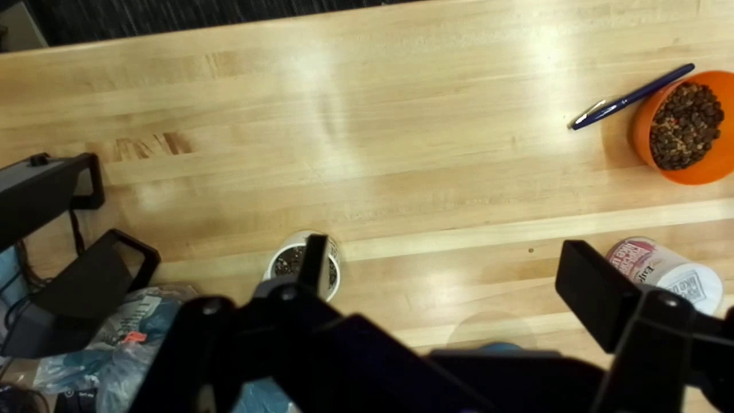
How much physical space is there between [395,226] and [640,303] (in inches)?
15.84

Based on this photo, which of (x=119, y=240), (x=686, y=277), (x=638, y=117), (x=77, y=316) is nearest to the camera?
(x=77, y=316)

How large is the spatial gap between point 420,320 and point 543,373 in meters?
0.47

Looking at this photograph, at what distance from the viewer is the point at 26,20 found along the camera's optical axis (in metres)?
1.18

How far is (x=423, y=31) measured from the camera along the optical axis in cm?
45.6

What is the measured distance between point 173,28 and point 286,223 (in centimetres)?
108.6

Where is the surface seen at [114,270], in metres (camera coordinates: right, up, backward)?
(-0.281, -0.071, -0.468)

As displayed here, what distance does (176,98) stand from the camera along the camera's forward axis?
47.4 cm

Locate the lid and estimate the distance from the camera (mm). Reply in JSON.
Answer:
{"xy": [690, 286], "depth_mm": 438}

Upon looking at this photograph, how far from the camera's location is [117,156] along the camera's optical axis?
491 millimetres

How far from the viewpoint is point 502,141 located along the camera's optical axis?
1.597 ft

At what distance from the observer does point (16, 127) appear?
480mm

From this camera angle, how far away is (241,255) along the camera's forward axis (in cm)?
52.6

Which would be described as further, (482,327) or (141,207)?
(482,327)

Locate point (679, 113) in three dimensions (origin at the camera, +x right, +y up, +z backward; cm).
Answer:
(33.9, 10.1, -45.9)

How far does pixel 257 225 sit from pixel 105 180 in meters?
0.18

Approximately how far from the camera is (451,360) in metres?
0.09
